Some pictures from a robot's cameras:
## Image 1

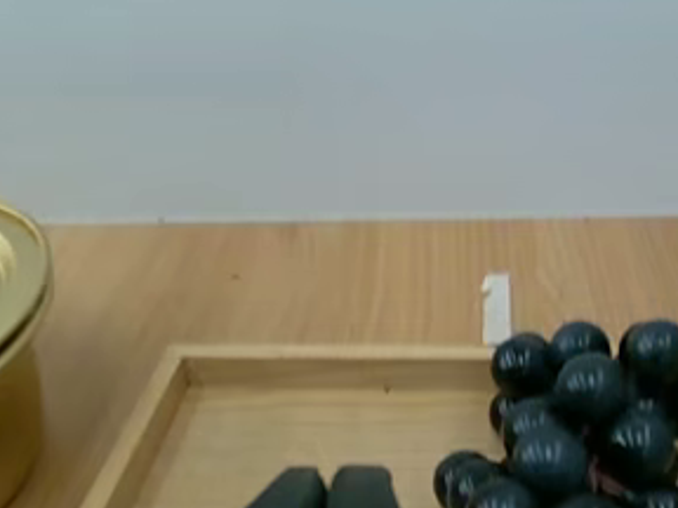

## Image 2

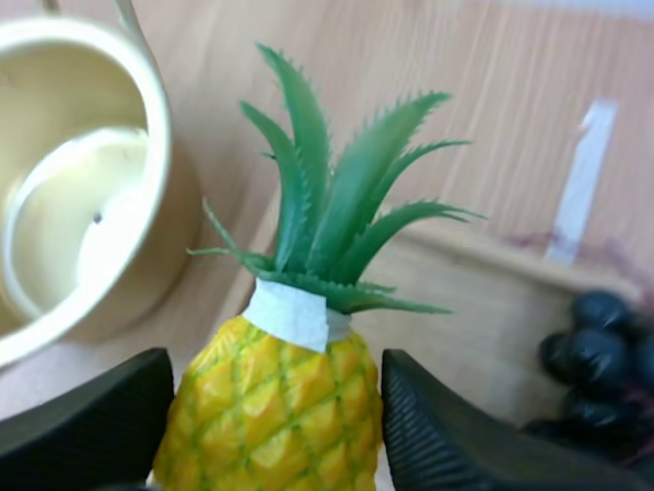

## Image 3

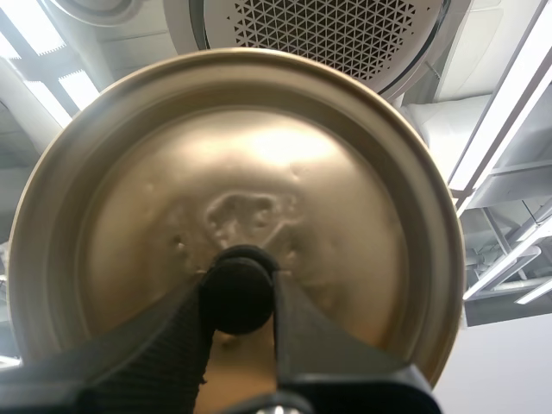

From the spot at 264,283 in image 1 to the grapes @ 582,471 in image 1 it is 23.8 centimetres.
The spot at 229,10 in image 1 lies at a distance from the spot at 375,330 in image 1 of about 17.5 centimetres.
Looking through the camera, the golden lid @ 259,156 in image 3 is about 14.8 centimetres away.
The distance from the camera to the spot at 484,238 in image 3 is 488.5 centimetres.
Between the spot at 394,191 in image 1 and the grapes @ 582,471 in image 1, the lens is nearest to the grapes @ 582,471 in image 1.
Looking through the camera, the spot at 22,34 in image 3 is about 108.5 centimetres away.
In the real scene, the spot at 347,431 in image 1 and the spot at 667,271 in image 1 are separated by 18.6 centimetres, point to point.
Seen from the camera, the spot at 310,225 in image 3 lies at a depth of 14.7 centimetres.
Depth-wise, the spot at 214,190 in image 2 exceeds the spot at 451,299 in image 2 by 5.1 centimetres.
